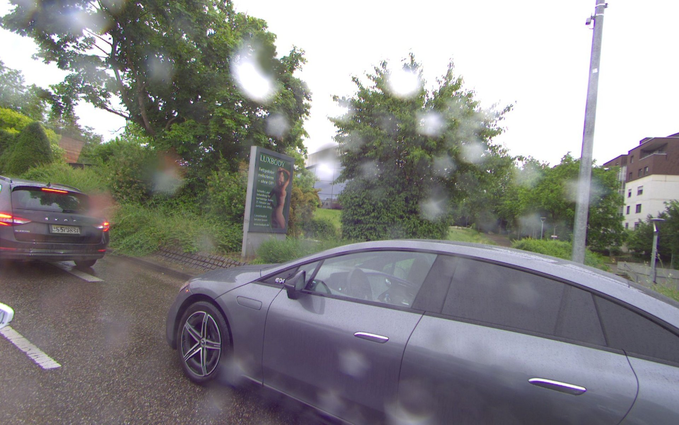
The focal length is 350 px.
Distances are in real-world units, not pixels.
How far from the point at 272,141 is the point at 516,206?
148 ft

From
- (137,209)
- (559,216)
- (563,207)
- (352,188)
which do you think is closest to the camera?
(352,188)

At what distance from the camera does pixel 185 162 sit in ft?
36.4

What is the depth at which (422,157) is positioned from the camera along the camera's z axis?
6355 mm

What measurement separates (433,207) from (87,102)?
1440cm

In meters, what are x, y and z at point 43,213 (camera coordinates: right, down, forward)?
(-4.66, -0.13, 5.47)

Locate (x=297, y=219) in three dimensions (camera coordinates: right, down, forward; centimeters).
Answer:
(-126, -8, 1011)

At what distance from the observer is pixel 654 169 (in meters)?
51.0

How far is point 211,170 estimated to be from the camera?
37.0 ft

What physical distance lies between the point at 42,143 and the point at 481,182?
25.7m

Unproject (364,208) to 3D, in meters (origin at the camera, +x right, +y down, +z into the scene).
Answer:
(0.50, -0.29, 7.62)

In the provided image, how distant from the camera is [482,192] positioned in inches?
305

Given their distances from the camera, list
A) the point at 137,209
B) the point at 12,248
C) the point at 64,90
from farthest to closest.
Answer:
the point at 64,90, the point at 137,209, the point at 12,248

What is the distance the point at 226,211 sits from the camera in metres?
9.76

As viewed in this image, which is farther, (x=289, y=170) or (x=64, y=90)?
(x=64, y=90)

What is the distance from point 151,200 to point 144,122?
8.34ft

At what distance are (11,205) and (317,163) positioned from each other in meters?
56.2

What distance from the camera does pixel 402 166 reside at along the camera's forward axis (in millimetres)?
8968

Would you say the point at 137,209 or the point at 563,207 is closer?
the point at 137,209

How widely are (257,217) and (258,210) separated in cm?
16

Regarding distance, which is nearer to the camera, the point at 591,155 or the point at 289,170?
the point at 591,155

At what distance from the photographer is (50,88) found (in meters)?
13.7

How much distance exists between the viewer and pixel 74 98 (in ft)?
45.9
